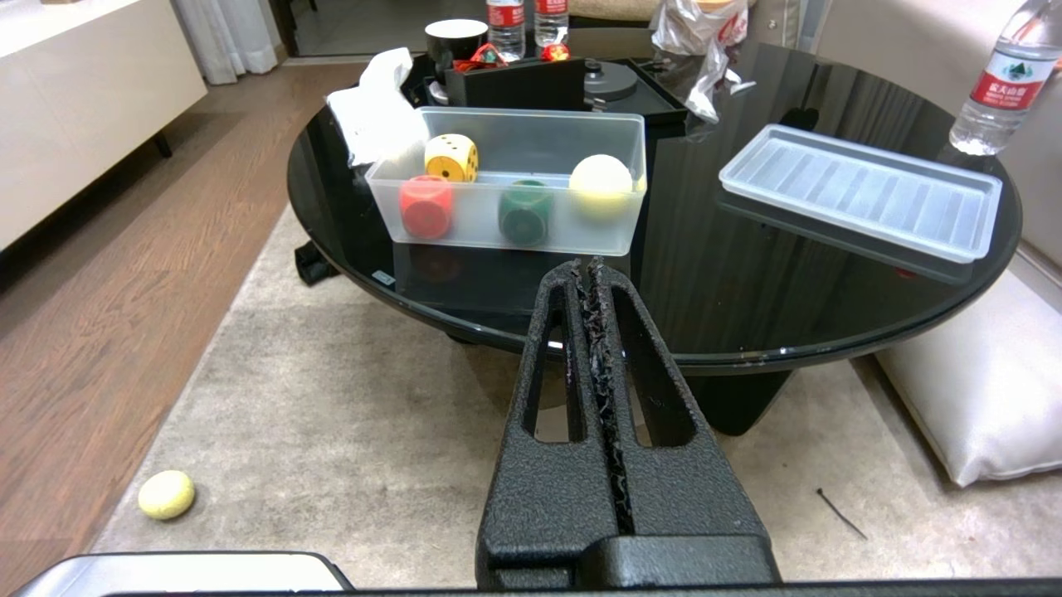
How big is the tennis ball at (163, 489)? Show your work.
Physical size ≈ 6.7 cm
Edge pixels: (155, 474), (177, 516)
Apparent size = √((177 − 155)² + (516 − 474)²) = 47 px
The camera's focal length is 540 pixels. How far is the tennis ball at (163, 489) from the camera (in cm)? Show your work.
Depth = focal length × physical size / apparent size = 540 × 6.7 / 47 = 77.0 cm
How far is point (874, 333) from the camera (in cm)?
45.5
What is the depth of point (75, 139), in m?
1.275
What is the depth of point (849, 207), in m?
0.586
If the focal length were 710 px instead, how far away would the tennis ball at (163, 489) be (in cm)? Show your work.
Depth = focal length × physical size / apparent size = 710 × 6.7 / 47 = 101.2 cm
